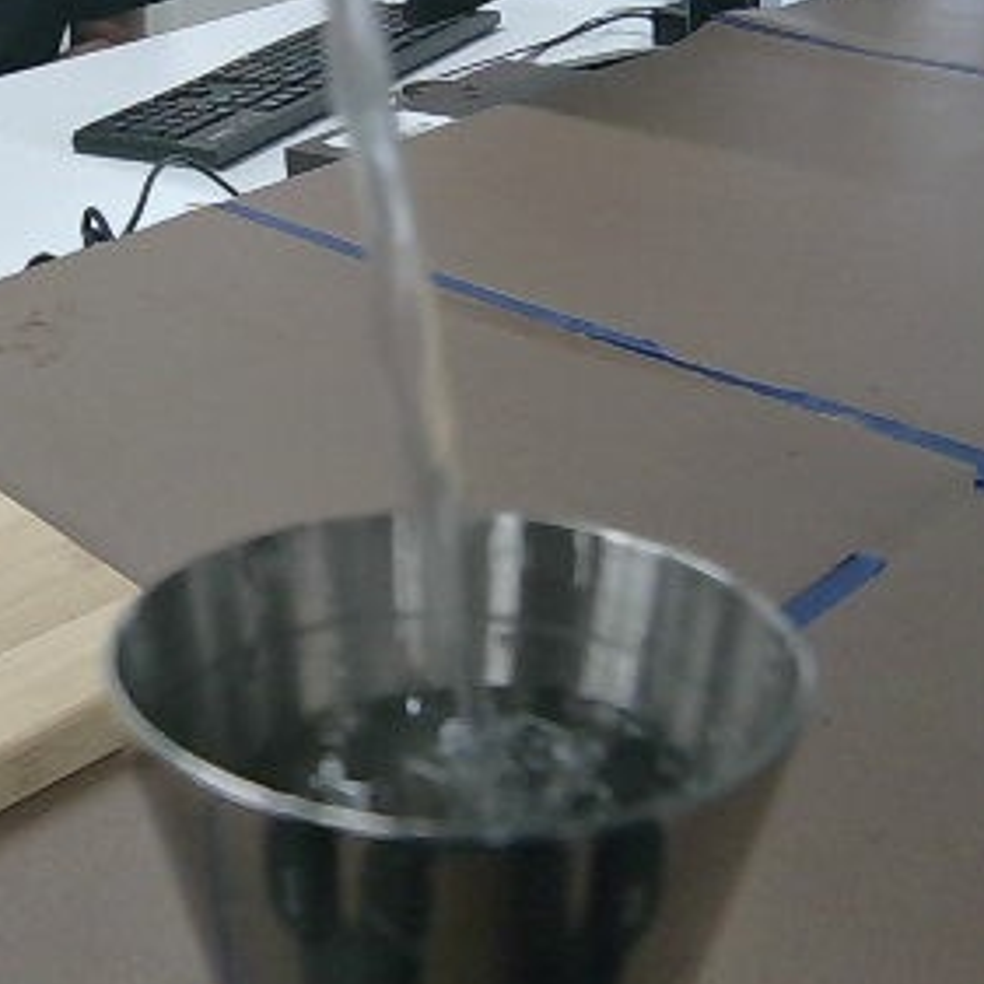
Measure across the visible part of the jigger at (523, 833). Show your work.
Real size ≈ 3.9 cm
Edge pixels: (162, 833), (754, 833)
Size in pixels = 754 - 162 = 592 px
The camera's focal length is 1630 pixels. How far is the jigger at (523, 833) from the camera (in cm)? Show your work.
Distance = focal length · real size / size in pixels = 1630 · 3.9 / 592 = 10.7 cm
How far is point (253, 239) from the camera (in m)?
0.745
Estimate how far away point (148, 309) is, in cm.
67.5
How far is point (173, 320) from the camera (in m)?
0.665
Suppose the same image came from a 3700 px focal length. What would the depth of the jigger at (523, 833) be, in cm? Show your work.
Distance = focal length · real size / size in pixels = 3700 · 3.9 / 592 = 24.4 cm
